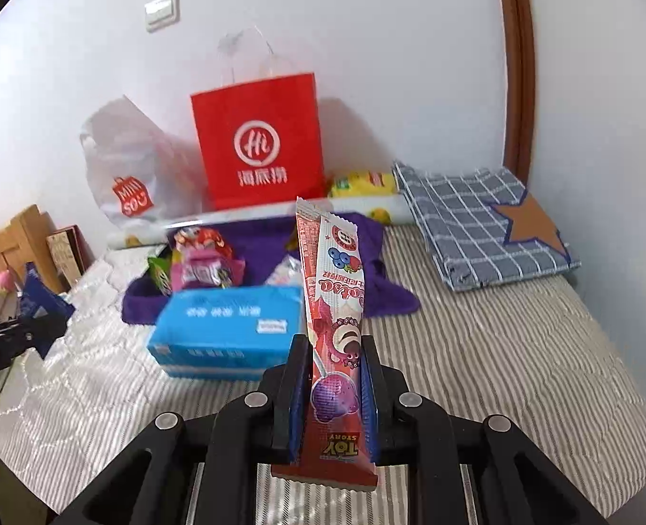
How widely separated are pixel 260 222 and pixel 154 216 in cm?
24.0

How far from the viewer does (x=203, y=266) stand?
0.348m

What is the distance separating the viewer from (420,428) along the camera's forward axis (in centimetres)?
6.2

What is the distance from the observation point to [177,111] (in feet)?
1.798

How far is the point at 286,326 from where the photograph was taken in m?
0.249

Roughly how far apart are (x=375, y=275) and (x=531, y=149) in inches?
21.26

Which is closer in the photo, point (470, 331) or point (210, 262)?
point (470, 331)

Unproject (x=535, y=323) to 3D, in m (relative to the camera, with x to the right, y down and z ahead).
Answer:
(0.259, 0.073, 0.283)

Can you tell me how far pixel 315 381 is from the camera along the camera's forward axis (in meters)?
0.095

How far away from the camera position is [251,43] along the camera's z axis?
47.5 centimetres

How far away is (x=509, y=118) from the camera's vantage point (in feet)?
1.728

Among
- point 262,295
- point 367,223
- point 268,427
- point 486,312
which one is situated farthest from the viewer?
point 367,223

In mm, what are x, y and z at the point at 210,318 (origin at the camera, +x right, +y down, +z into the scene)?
(-107, 53, 261)

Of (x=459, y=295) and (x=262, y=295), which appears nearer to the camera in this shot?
(x=262, y=295)

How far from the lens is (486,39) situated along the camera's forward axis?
0.440 meters

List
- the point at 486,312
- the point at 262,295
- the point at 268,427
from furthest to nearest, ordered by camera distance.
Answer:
1. the point at 486,312
2. the point at 262,295
3. the point at 268,427

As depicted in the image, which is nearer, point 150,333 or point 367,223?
point 150,333

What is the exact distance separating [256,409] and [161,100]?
714 mm

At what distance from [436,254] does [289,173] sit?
11.59 inches

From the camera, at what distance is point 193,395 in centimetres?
25.1

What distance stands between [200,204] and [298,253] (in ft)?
0.900

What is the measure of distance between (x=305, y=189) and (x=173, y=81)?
41.3 centimetres

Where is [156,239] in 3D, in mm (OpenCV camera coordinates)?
(-333, -48, 518)
